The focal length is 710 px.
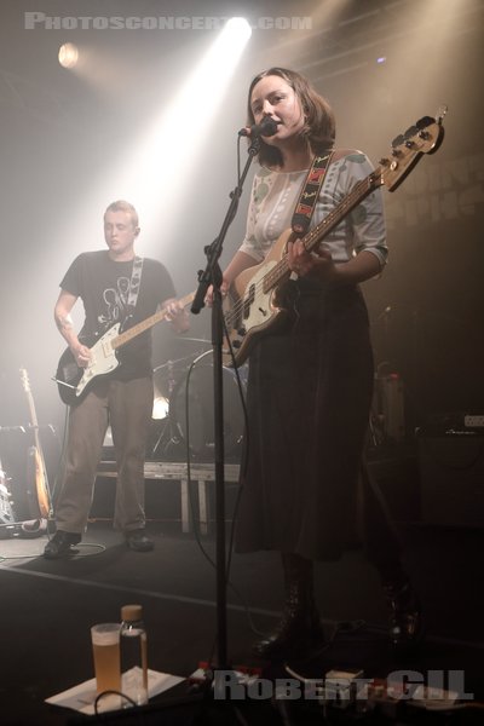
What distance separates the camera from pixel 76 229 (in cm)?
692

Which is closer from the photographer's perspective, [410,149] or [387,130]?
[410,149]

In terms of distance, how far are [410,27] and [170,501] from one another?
4470mm

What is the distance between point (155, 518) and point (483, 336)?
3114mm

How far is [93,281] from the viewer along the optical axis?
457 cm

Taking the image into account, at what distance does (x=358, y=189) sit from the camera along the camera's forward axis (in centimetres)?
225

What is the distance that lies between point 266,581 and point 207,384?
89.6 inches

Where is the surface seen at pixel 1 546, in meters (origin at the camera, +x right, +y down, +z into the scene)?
(-1.63, 1.24, 4.79)

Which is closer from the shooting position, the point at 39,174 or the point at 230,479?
the point at 230,479

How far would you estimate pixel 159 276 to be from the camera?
4609 millimetres

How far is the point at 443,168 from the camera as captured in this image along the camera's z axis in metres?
6.17

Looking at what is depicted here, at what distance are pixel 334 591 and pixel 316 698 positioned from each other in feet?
4.52

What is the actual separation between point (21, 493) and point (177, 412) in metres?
1.35

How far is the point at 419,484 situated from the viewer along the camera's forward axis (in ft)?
17.2

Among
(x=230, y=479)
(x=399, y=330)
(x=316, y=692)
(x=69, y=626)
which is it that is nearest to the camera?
(x=316, y=692)

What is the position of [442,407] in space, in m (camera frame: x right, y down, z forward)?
(1.72, 0.38, 6.06)

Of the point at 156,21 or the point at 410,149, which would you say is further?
the point at 156,21

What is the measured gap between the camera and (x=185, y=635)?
105 inches

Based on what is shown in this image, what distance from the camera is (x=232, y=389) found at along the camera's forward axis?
530cm

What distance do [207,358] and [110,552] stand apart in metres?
1.88

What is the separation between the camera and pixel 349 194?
2281mm

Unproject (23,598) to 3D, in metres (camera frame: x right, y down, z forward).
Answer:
(-1.02, 1.10, 3.30)

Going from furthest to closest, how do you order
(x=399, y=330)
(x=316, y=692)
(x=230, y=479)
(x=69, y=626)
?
1. (x=399, y=330)
2. (x=230, y=479)
3. (x=69, y=626)
4. (x=316, y=692)
